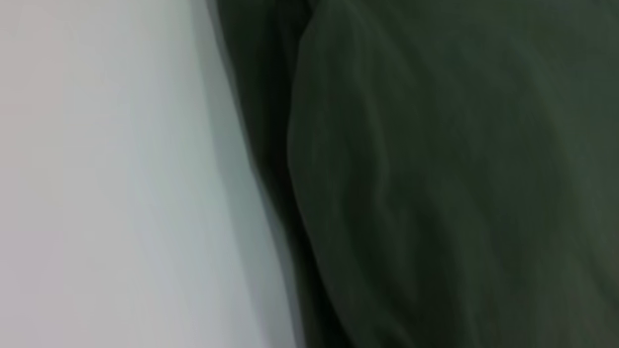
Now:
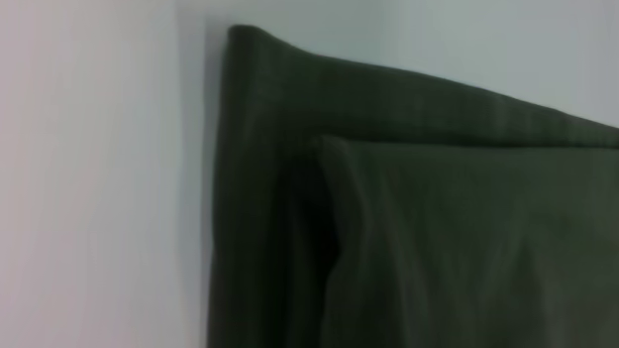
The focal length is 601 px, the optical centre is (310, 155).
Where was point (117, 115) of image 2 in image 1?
[230, 291]
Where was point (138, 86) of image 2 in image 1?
[240, 262]
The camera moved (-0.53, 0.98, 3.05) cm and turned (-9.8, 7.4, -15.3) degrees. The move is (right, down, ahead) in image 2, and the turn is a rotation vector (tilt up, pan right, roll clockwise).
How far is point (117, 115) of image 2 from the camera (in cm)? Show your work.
Same point in image 1: (230, 291)
Lens distortion: small
With the camera's turn undone = (230, 291) rotated by (9.8, -7.4, 15.3) degrees = (132, 153)
Disparity in y = 153 - 115 = 38 px
Pixels from centre = 153 - 155 = -2 px
Depth = (focal length · move down - pixels from centre · move ahead) / disparity = (601 · 0.98 - (-2) · 3.05) / 38 = (588.98 - (-6.1)) / 38 = 595.08 / 38 = 15.7 cm
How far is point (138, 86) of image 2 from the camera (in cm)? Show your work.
Same point in image 1: (240, 262)
Lens distortion: small
With the camera's turn undone = (240, 262) rotated by (9.8, -7.4, 15.3) degrees = (149, 128)
Disparity in y = 128 - 86 = 42 px
Pixels from centre = 128 - 155 = -27 px
Depth = (focal length · move down - pixels from centre · move ahead) / disparity = (601 · 0.98 - (-27) · 3.05) / 42 = (588.98 - (-82.35)) / 42 = 671.33 / 42 = 16.0 cm
